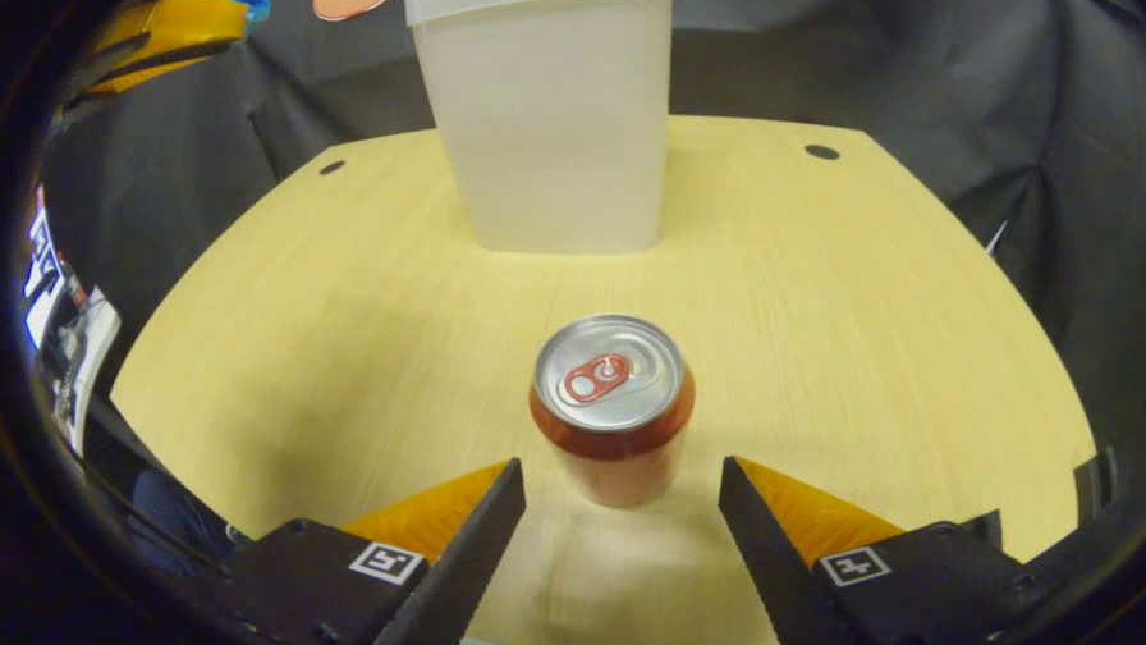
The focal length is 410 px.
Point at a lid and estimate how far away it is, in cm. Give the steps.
Location: (609, 366)
Edge pixels: (535, 373), (683, 373)
Span in the image = 683 - 535 = 148 px
Actual span ~ 5.3 cm
Distance = focal length * actual span / span in the image = 410 * 5.3 / 148 = 14.7 cm
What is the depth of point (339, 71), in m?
0.56
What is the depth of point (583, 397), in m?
0.14
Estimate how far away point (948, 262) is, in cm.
33.5
